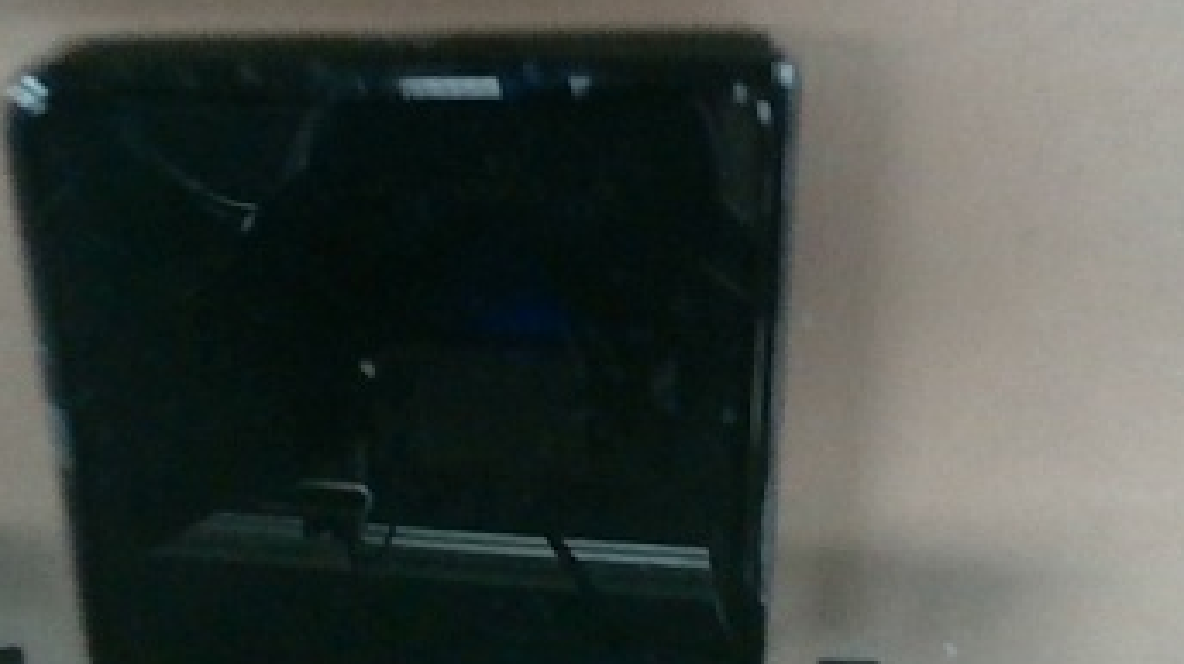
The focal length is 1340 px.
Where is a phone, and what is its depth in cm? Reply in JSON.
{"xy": [414, 510], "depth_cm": 12.9}
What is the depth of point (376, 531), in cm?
13.0
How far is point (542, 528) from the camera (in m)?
0.130
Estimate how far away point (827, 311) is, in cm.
13.5
